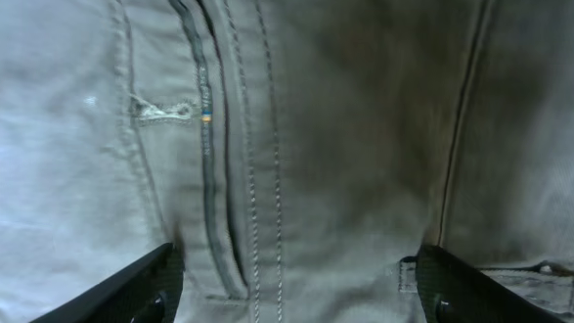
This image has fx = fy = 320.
Work out how far the gripper fingertips are from the cloth at (298, 121). Measure in centimeters. Roughly is fine.
=> Distance is 4 cm.
